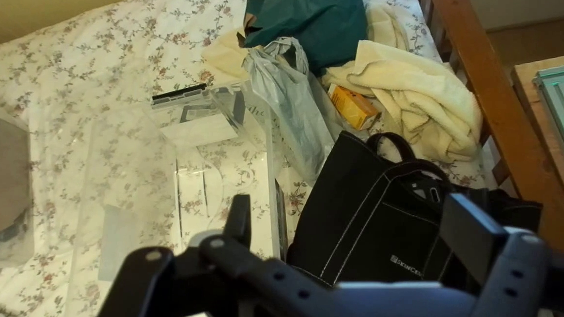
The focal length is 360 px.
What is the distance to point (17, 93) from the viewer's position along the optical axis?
4.117ft

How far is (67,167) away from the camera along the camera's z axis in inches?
42.07

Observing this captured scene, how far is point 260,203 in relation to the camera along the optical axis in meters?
0.829

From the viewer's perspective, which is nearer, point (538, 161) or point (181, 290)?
point (181, 290)

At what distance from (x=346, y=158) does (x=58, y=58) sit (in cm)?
115.8

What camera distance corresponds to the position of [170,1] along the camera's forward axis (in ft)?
4.022

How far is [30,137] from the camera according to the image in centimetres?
115.9

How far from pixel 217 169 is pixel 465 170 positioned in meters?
0.572

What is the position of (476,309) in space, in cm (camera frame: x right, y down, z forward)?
(4.3, 3.3, 7.9)

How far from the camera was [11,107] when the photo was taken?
48.59 inches

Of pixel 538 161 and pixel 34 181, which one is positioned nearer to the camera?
pixel 538 161

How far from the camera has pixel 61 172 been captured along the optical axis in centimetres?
106.6

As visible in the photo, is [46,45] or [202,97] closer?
[202,97]

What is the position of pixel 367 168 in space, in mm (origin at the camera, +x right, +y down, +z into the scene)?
(155, 19, 649)

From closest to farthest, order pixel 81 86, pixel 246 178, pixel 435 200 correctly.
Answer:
pixel 435 200, pixel 246 178, pixel 81 86

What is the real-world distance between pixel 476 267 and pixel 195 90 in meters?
0.670

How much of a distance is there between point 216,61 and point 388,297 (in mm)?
1058

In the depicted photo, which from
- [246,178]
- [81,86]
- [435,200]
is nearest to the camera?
[435,200]

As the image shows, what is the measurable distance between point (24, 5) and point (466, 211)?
1.682 meters

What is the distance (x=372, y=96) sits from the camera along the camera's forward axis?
32.69 inches

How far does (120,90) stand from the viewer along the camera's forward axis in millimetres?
1144

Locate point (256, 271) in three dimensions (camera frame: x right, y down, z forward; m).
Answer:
(-0.007, 0.030, 0.093)

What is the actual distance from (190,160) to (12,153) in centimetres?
58.7
